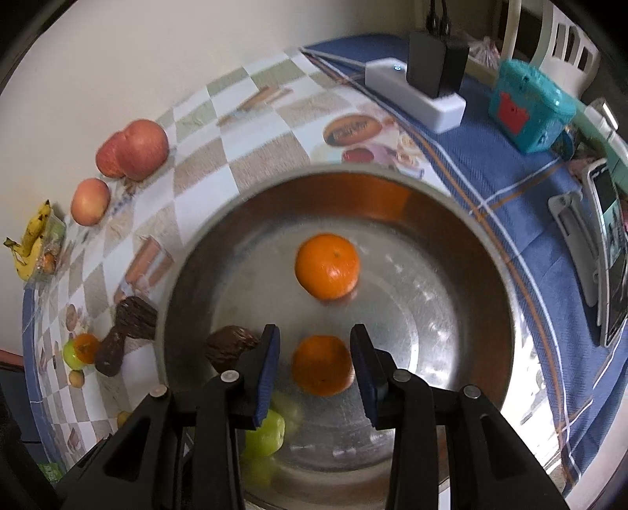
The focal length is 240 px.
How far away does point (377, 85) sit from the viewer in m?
0.199

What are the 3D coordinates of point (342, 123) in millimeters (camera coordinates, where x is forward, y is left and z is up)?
(183, -26, 129)

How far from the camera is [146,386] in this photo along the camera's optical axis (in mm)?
163

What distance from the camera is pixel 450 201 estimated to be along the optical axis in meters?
0.125

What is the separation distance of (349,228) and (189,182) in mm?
162

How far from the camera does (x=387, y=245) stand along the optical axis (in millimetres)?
155

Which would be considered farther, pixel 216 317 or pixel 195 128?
pixel 195 128

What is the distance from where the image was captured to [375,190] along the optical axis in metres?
0.146

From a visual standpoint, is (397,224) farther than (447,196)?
Yes

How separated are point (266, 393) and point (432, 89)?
0.247 metres

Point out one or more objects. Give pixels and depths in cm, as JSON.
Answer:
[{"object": "power strip", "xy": [415, 93], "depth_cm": 16.4}, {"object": "steel bowl", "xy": [482, 283], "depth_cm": 11.7}]

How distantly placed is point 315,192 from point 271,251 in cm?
5.2

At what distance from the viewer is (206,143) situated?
0.735 feet

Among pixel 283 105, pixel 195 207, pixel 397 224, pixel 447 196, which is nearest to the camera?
pixel 447 196

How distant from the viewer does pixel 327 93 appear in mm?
210

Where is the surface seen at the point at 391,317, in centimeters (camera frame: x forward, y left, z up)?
(14.5, -5.0, -3.0)

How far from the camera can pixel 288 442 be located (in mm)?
132

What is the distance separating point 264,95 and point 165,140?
13.6 cm
